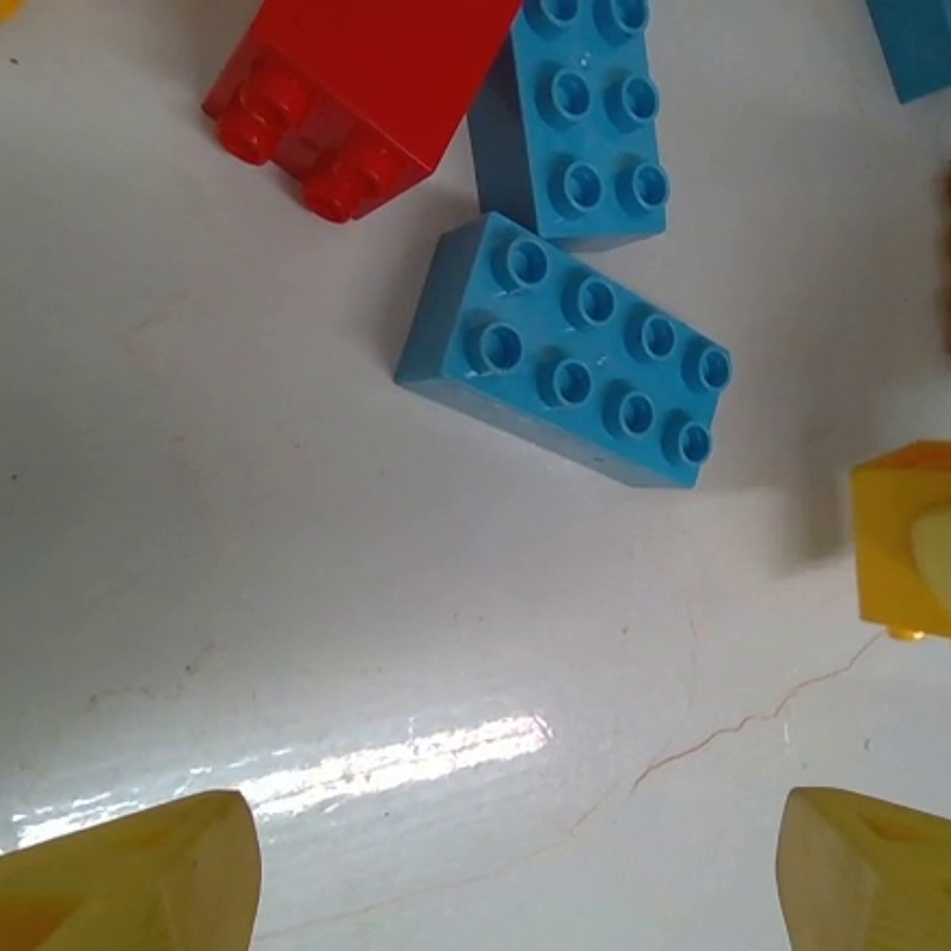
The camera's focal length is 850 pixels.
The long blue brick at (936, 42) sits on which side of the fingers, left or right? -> right
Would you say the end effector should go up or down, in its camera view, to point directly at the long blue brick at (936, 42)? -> up
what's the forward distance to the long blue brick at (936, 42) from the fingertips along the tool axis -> 18 cm
